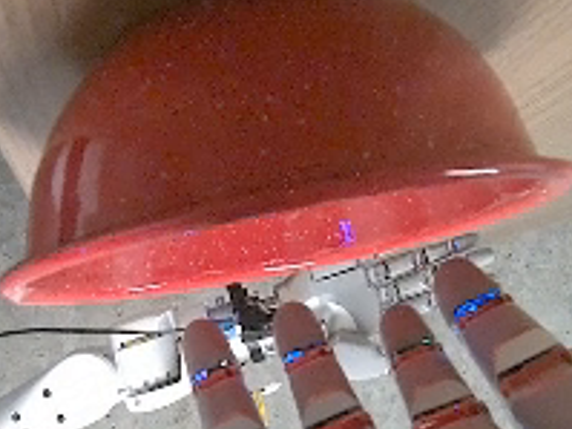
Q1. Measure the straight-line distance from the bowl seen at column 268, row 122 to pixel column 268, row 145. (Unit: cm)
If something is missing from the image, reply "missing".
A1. about 0.5cm

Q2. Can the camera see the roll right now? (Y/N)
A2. N

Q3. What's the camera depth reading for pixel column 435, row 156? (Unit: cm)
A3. about 13.0cm

